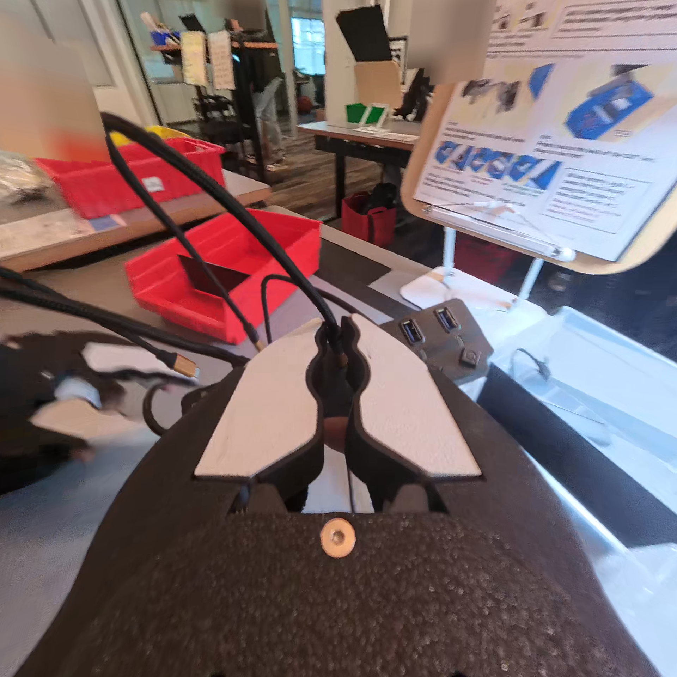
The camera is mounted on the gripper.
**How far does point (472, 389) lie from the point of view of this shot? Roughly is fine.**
Approximately 14 in

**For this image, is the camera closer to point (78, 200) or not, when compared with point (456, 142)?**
No

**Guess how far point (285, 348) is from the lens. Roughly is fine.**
Approximately 4 in

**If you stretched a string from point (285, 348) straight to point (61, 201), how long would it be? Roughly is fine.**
Approximately 44 in

